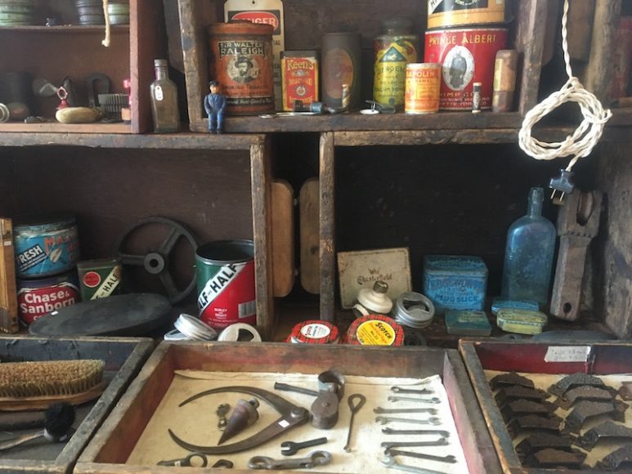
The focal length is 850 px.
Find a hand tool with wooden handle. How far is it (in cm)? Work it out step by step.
Location: (574, 250)
Opposite edges: (562, 319), (584, 193)
Apparent size = √((584 − 562)² + (319 − 193)²) = 128 px
Real size ≈ 23.1 cm
Distance from the camera = focal length × real size / apparent size = 850 × 23.1 / 128 = 153.4 cm
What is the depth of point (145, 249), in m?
1.75
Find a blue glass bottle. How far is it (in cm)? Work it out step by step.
Location: (529, 253)
Opposite edges: (524, 299), (537, 188)
Apparent size = √((537 − 524)² + (299 − 188)²) = 112 px
Real size ≈ 21.1 cm
Distance from the camera = focal length × real size / apparent size = 850 × 21.1 / 112 = 160.1 cm
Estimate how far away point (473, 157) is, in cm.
163.9
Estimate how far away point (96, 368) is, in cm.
133.7
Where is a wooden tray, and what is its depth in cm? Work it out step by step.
Location: (287, 362)
Opposite edges: (120, 401), (467, 382)
Apparent size = √((467 − 120)² + (401 − 382)²) = 348 px
Real size ≈ 55.1 cm
Distance from the camera = focal length × real size / apparent size = 850 × 55.1 / 348 = 134.6 cm
